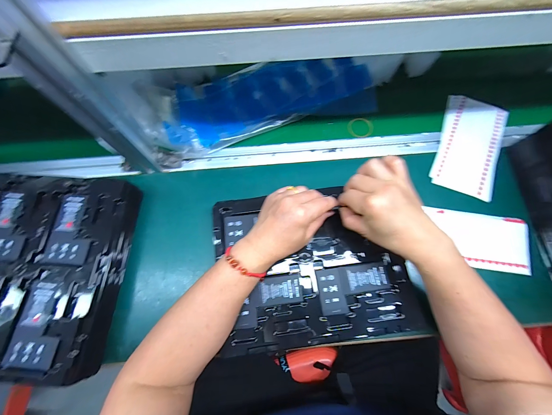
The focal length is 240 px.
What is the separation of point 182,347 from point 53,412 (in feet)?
3.90

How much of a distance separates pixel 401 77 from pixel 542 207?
34.2cm

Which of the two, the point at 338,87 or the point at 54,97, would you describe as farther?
the point at 338,87

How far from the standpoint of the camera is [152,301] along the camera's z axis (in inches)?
14.46

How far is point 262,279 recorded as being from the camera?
349 millimetres

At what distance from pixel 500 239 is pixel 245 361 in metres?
0.55

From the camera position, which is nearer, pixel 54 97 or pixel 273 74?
pixel 54 97

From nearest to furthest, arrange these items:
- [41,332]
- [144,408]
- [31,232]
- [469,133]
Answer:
[144,408] < [41,332] < [31,232] < [469,133]

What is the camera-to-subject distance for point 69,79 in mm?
250

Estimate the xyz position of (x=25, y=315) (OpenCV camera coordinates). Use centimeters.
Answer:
(-33.3, 14.3, 32.0)

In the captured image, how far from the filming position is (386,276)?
0.35 metres

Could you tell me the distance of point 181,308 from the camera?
0.30 m

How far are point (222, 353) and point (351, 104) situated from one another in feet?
1.54

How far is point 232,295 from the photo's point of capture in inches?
11.66

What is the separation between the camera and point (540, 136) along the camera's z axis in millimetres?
387

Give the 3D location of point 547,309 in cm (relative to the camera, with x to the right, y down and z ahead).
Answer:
(40.9, 15.3, 36.1)

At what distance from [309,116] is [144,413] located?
490 mm

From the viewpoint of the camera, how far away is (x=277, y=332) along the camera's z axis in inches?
12.70

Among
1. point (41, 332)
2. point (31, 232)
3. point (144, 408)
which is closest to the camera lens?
point (144, 408)

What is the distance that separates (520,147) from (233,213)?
50.8cm

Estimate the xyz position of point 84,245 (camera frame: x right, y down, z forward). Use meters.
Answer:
(-0.281, 0.056, 0.352)

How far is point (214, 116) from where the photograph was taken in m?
0.44

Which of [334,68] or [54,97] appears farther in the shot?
[334,68]
